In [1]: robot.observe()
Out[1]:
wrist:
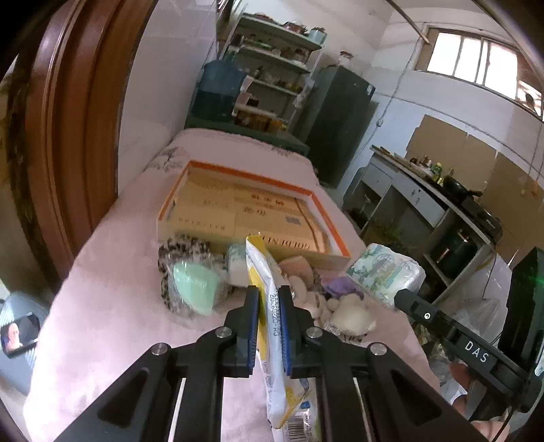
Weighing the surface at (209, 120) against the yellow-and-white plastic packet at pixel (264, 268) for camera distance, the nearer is the yellow-and-white plastic packet at pixel (264, 268).
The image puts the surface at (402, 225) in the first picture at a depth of 148.4 centimetres.
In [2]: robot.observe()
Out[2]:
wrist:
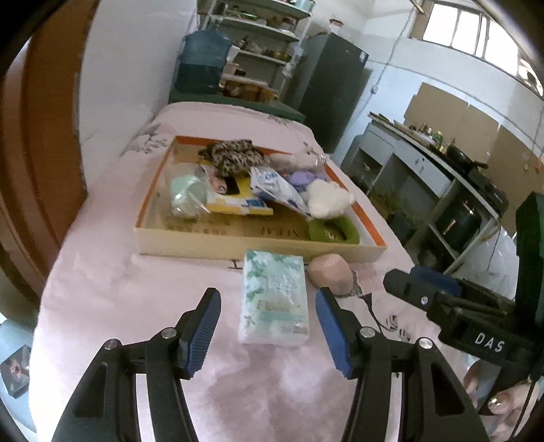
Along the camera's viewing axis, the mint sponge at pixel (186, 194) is 19.2 centimetres out.
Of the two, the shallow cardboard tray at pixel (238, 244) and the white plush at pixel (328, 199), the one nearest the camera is the shallow cardboard tray.
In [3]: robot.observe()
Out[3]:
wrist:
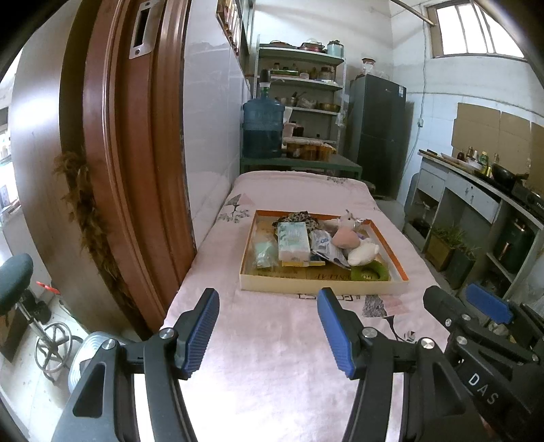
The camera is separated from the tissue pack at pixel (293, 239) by 35.5 centimetres.
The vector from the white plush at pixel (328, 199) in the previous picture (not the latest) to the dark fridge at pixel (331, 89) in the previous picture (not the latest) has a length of 230.0 centimetres.
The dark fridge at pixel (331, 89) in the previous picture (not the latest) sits 179.2 centimetres from the camera.
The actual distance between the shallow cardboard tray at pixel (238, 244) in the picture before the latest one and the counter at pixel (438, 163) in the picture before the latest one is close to 131.8 centimetres.
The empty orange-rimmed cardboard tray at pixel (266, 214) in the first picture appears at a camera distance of 38.4 centimetres.
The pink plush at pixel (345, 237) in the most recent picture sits 34.9 centimetres from the camera.
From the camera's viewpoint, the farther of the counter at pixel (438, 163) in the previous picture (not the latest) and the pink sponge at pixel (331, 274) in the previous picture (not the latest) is the counter.
